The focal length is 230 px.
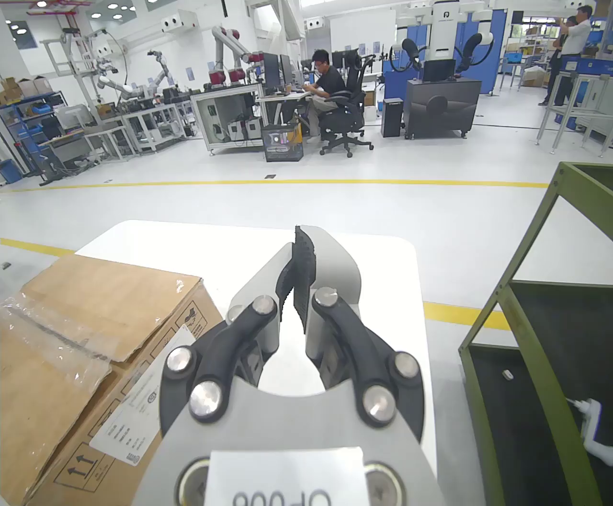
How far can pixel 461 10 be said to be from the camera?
243.8 cm

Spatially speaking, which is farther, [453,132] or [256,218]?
[453,132]

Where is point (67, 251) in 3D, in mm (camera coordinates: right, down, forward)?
(-1949, 45, 1890)

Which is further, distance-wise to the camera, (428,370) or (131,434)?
(428,370)

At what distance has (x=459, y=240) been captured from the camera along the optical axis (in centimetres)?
142.3

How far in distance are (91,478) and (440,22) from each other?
14.234 feet

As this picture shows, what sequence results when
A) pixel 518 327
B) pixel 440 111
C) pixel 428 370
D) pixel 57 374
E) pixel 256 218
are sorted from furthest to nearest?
pixel 440 111
pixel 256 218
pixel 518 327
pixel 428 370
pixel 57 374

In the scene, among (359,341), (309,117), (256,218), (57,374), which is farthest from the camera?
(309,117)

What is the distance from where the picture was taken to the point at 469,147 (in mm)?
2666

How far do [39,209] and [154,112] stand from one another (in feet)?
9.150

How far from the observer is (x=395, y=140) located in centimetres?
314.0

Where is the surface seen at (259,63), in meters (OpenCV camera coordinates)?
(-0.513, -2.610, 3.164)

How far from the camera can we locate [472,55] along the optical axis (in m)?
2.674

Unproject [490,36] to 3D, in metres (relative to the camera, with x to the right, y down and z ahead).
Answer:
(2.291, -2.455, 2.335)

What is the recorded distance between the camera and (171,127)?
183.58 inches

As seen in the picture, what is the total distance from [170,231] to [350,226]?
1254mm

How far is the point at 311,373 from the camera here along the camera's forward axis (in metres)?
0.335

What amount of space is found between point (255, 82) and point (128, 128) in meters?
2.730

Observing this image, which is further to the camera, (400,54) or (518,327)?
(400,54)

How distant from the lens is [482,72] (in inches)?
168.82

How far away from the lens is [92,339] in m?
0.227

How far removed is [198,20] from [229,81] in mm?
3182

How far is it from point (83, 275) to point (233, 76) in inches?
168.27
